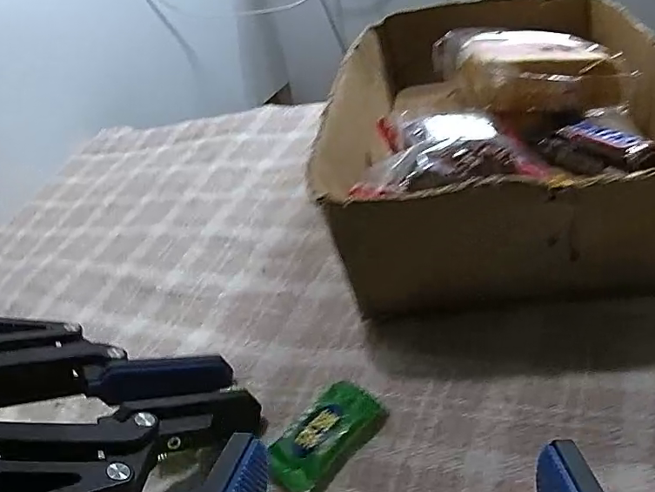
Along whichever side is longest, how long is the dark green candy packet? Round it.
4 centimeters.
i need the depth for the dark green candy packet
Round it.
17 centimeters.
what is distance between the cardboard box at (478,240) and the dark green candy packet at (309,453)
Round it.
9 centimeters.
